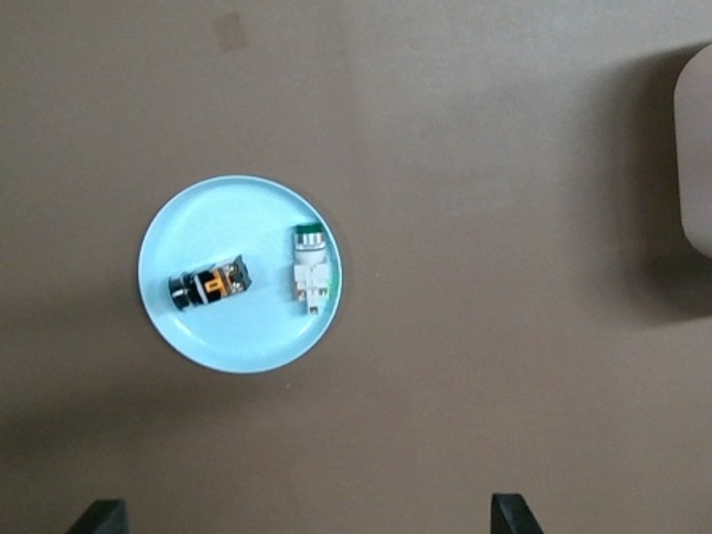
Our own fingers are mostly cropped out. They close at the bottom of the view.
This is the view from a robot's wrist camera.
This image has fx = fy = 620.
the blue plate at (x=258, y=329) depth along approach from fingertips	42.4 cm.
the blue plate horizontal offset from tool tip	8.1 cm to the left.
